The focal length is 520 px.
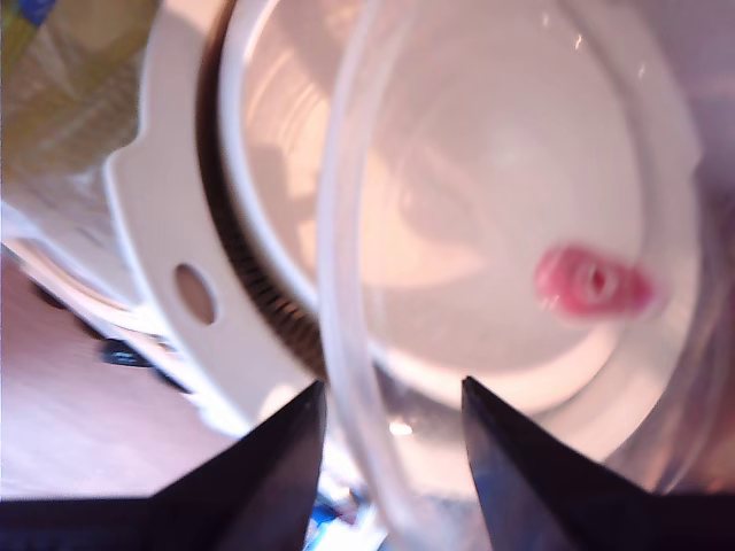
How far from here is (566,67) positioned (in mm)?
248

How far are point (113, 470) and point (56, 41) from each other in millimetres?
915

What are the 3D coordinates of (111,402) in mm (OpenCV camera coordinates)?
(-478, 208, 930)

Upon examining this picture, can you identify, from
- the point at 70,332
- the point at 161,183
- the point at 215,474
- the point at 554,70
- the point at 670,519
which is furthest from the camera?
the point at 70,332

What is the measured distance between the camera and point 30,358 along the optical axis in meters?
0.886

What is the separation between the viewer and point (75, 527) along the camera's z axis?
55 millimetres

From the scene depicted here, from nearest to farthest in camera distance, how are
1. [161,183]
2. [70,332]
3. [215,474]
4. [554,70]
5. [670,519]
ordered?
[670,519]
[215,474]
[161,183]
[554,70]
[70,332]

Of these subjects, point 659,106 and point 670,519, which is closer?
point 670,519

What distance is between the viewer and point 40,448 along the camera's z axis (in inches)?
34.40

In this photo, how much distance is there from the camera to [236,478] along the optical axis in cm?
8.5

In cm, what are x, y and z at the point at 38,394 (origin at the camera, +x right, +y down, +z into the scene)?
(-57.9, 18.4, 88.4)

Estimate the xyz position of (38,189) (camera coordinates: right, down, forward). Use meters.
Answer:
(-0.152, -0.043, 0.233)

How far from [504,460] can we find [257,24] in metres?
0.148

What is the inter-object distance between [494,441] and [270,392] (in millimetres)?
74

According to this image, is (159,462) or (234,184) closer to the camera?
(234,184)

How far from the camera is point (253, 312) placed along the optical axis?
0.156m

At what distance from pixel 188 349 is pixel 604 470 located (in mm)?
104

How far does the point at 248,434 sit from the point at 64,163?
197 mm

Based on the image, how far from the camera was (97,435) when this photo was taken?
913 mm

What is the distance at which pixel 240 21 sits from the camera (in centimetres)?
16.8

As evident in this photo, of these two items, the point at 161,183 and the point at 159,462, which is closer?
the point at 161,183

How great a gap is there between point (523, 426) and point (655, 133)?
22.1cm

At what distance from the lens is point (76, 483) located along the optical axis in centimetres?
88.9
